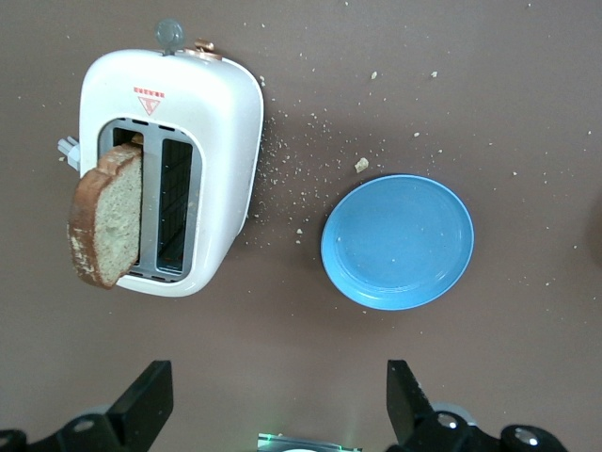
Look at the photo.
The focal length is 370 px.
Question: Looking at this photo, what's the depth of the toaster located at <221, 141>? Reply in plain English.
Answer: 0.299m or so.

Question: Which is farther out, point <71, 437> or point <345, 363>? Reply in plain English.
Answer: Point <345, 363> is further.

Question: Point <337, 371> — depth? Reply in plain English.
Answer: 0.603m.

